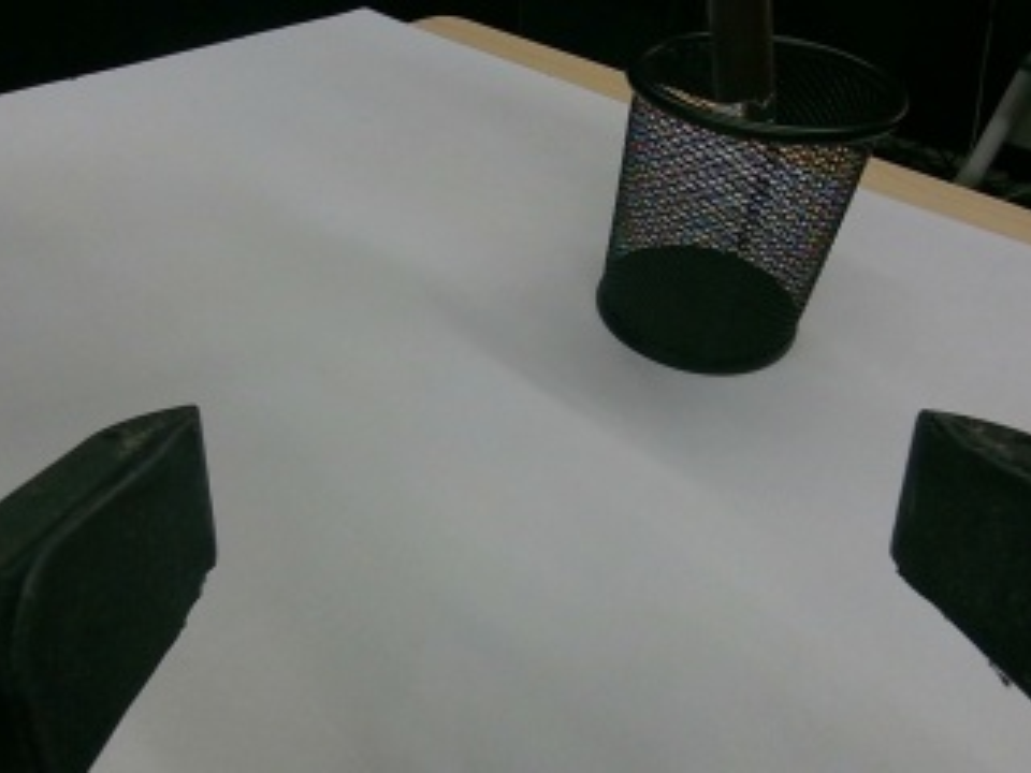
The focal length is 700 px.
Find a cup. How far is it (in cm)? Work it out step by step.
Location: (739, 185)
Endpoints: (619, 187), (839, 219)
Span in pixels = √((839 - 619)² + (219 - 187)²) = 222 px
True span ≈ 7.5 cm
Distance from the camera = focal length · true span / span in pixels = 700 · 7.5 / 222 = 23.6 cm
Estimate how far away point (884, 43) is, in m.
1.530
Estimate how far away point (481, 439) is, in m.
0.239
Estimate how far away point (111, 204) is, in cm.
34.2
